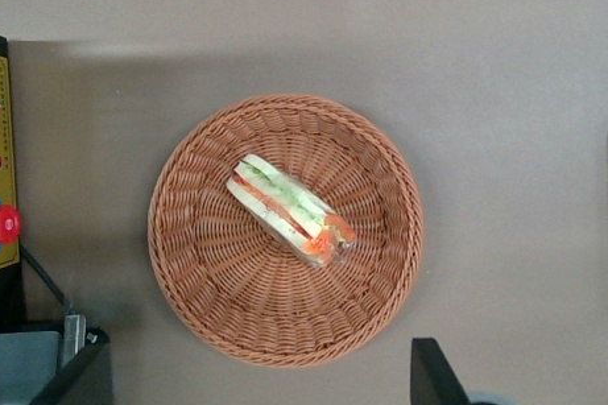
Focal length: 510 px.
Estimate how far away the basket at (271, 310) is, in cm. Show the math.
Physical size ≈ 28.9 cm
Opposite edges: (149, 231), (421, 231)
Apparent size = 421 − 149 = 272 px
Distance = focal length × physical size / apparent size = 510 × 28.9 / 272 = 54.2 cm
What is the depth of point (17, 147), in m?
0.589
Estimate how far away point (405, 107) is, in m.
0.602
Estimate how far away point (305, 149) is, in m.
0.585
